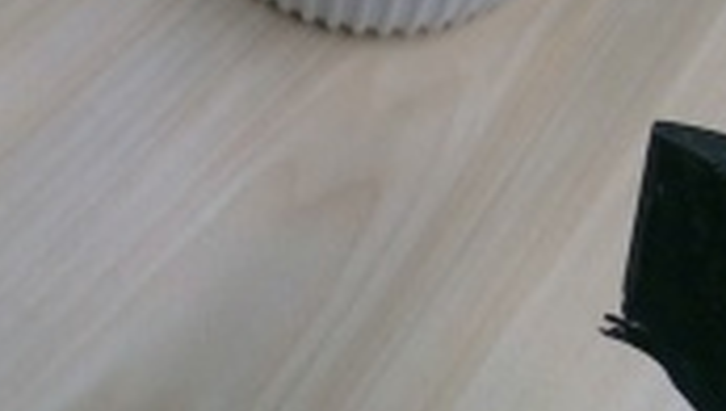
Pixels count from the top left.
Question: Estimate the camera's range to point 107,174.
a. 12 centimetres b. 17 centimetres c. 24 centimetres d. 8 centimetres
Answer: c

Question: Tell me the distance from the viewpoint to point 404,10.
a. 7 centimetres b. 13 centimetres c. 4 centimetres d. 25 centimetres
Answer: d

Question: Depth reading at point 316,295?
a. 24 centimetres b. 46 centimetres
Answer: a

Question: So how far away from us is point 207,266 in this picture?
a. 37 centimetres b. 15 centimetres c. 23 centimetres d. 60 centimetres
Answer: c

Question: What is the true 3D distance from point 107,174 to point 404,10?
a. 5 centimetres b. 9 centimetres c. 1 centimetre d. 3 centimetres
Answer: b

Question: Determine the distance from point 316,295 to point 207,266.
a. 3 centimetres b. 6 centimetres
Answer: a

Question: Can you tell how far point 52,94 is from the camera?
a. 12 centimetres b. 25 centimetres
Answer: b

